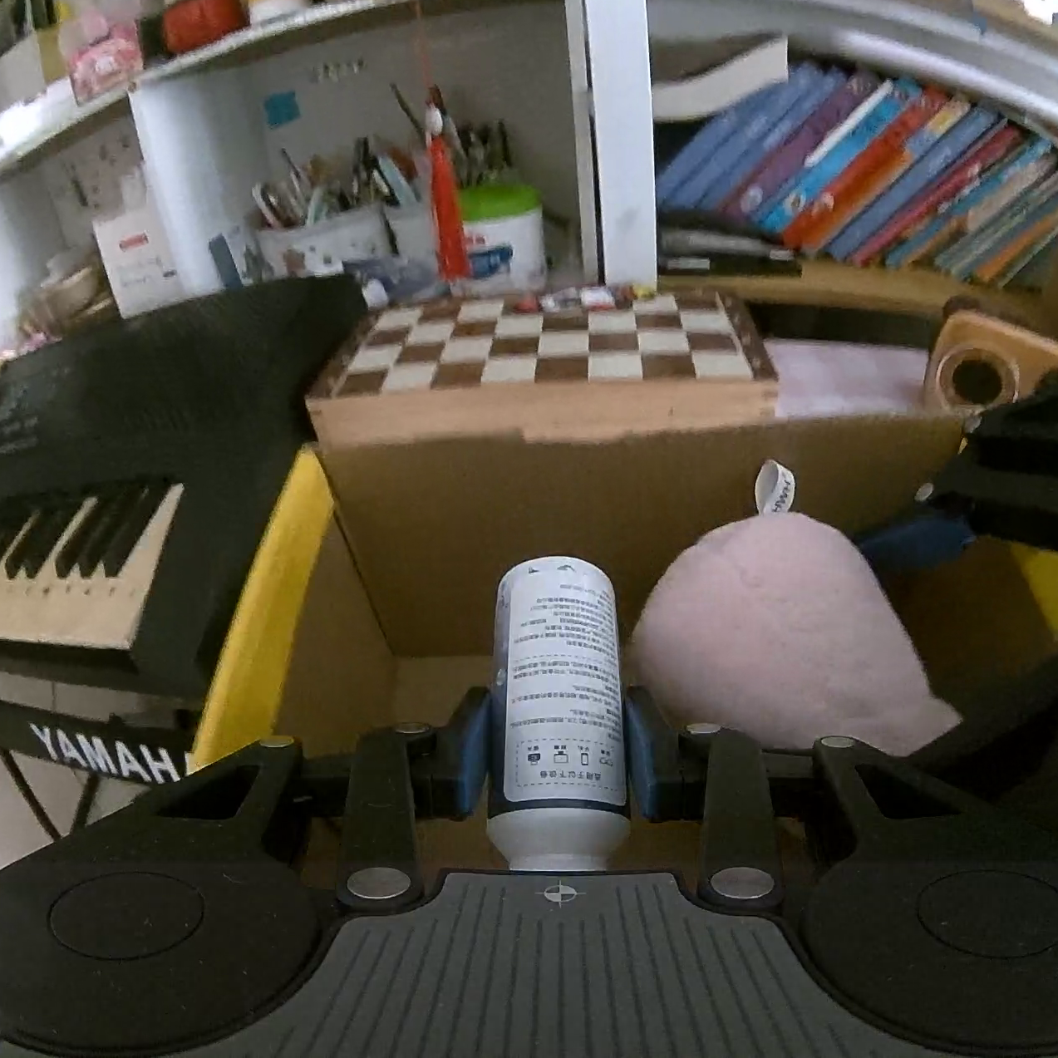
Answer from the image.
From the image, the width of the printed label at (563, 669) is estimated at 1.0 inches.
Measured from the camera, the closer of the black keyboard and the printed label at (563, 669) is the printed label.
